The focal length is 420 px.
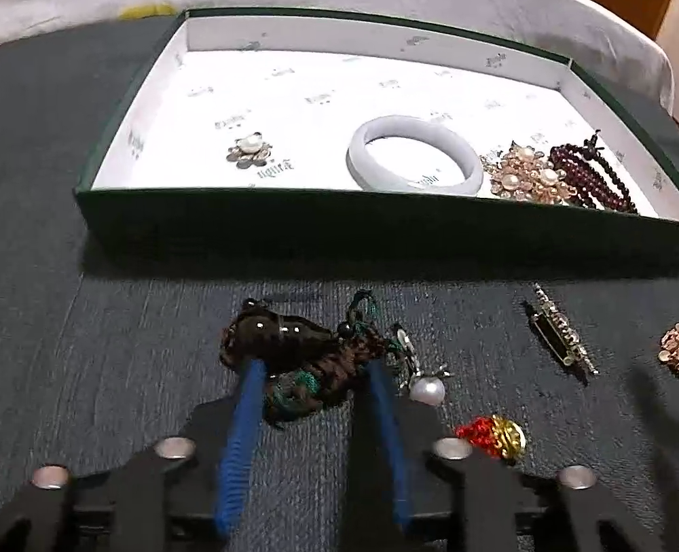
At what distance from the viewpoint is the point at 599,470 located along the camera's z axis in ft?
0.395

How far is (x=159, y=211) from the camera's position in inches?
5.18

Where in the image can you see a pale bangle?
(415, 153)

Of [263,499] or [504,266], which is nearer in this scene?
[263,499]

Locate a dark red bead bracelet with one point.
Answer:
(592, 173)

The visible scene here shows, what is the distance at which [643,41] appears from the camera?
0.469 metres

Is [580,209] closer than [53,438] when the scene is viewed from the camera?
No

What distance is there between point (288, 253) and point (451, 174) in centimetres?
10.3

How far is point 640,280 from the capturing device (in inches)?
7.29

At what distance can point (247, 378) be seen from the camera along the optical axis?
0.106 m

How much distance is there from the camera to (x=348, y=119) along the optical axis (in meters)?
0.227

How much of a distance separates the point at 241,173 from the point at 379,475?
0.460 feet

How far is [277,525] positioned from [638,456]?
0.139m

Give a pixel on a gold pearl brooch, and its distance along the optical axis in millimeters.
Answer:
(524, 173), 198 millimeters

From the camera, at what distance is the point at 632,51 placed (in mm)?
481

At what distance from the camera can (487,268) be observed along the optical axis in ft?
0.565

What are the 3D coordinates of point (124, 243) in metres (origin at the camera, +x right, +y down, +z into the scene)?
(-0.080, -0.012, 0.142)

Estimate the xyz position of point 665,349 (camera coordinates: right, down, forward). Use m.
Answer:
(0.161, 0.037, 0.158)

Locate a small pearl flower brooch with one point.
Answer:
(250, 149)

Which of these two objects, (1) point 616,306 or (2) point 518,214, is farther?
(1) point 616,306

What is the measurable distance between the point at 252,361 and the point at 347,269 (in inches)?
2.32

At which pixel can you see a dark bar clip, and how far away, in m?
[561,334], 0.147 m
